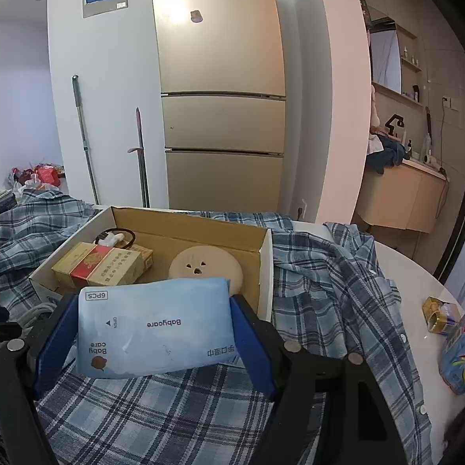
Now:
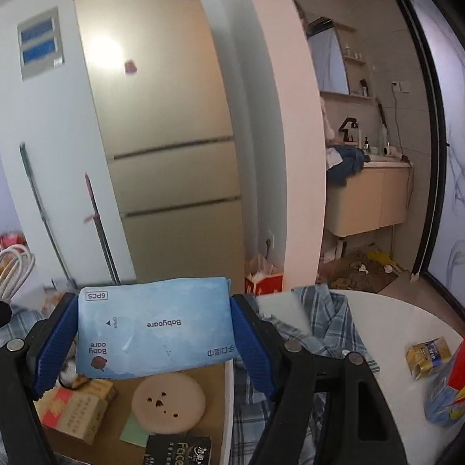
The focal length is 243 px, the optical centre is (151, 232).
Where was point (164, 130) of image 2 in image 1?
[221, 77]
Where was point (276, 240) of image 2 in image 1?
[308, 209]
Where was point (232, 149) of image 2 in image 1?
[282, 108]
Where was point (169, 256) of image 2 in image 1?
[205, 197]
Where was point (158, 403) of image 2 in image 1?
[197, 271]
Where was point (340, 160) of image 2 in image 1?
[381, 149]
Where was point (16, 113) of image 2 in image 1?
[73, 47]
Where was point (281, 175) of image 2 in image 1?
[324, 146]
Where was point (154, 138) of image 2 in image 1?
[211, 82]
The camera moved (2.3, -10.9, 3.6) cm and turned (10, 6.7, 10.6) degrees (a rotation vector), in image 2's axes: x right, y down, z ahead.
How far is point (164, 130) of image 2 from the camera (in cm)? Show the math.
In image 1: (221, 77)
Lens distortion: too large to triangulate
Depth by eye ~ 88.4 cm
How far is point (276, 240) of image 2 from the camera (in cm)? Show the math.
In image 1: (308, 209)
Lens distortion: too large to triangulate
Depth by eye ~ 123.6 cm
